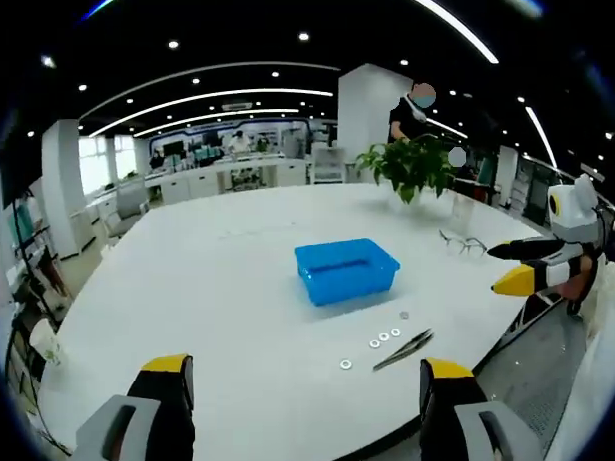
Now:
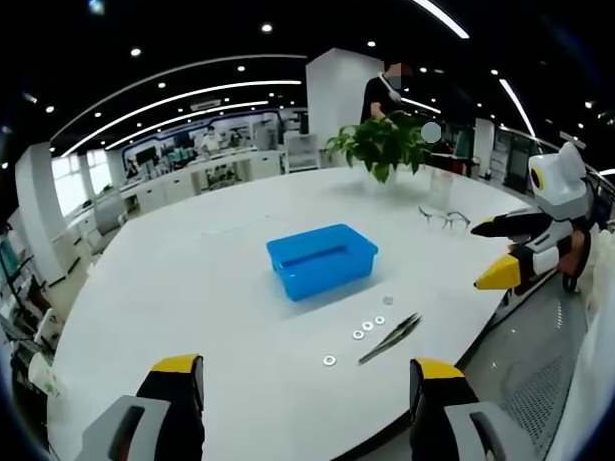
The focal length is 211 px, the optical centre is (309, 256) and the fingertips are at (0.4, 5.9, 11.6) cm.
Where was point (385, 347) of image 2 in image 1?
[399, 357]
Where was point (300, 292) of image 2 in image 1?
[323, 298]
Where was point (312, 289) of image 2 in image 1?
[335, 297]
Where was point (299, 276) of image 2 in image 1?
[323, 283]
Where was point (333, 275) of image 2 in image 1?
[355, 286]
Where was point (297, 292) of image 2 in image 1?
[320, 298]
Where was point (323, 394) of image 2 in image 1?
[337, 396]
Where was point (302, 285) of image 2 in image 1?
[326, 292]
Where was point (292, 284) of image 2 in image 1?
[316, 290]
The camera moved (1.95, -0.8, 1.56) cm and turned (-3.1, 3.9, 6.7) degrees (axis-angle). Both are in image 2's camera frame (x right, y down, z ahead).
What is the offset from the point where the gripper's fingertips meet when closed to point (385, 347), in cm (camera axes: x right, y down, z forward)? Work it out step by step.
In image 1: (399, 357)
Lens distortion: too large to triangulate
Depth ≈ 24.4 cm
Right of the camera ≈ 9.9 cm
Down from the camera ≈ 11.7 cm
From the fingertips = (right, down, depth) − fingertips = (9.9, 11.7, 24.4) − (0.4, 5.9, 11.6) = (9.5, 5.8, 12.8) cm
Would the fingertips close on that exact spot? no
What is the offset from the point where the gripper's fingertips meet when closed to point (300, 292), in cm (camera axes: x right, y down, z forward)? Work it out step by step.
In image 1: (323, 298)
Lens distortion: small
Corrected for the turn = (323, 298) rotated by (3.1, -3.9, -6.7) degrees = (313, 285)
Parallax in x = 313 − 300 = 13 px
Pixels from centre = 313 − 309 = 4 px
Depth = (focal length × move right − pixels from centre × move ahead) / parallax = (211 × 1.95 − 4 × 1.56) / 13 = (411.45 − 6.24) / 13 = 405.21 / 13 = 31.2 cm
Right of the camera = (x − centre x) × depth / focal length = (300 − 309) × 31.2 / 211 = -1.3 cm
Down from the camera = (y − centre y) × depth / focal length = (292 − 256) × 31.2 / 211 = 5.3 cm
From the fingertips = (right, down, depth) − fingertips = (-1.3, 5.3, 31.2) − (0.4, 5.9, 11.6) = (-1.7, -0.6, 19.6) cm
Would the fingertips close on that exact spot? no
